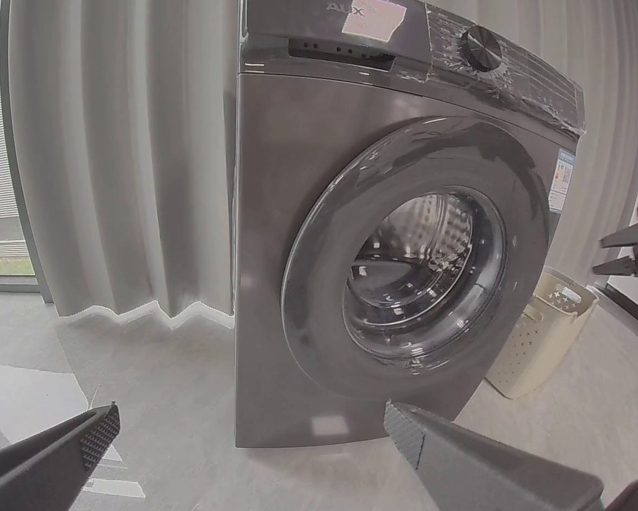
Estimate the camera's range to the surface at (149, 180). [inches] Roughly 27.5 in.
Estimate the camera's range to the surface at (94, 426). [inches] Roughly 2.6 in.
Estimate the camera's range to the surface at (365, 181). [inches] Roughly 12.5 in.
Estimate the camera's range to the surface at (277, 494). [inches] Roughly 18.7 in.
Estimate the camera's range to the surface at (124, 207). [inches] Roughly 29.1 in.
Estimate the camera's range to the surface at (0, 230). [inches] Roughly 28.9 in.
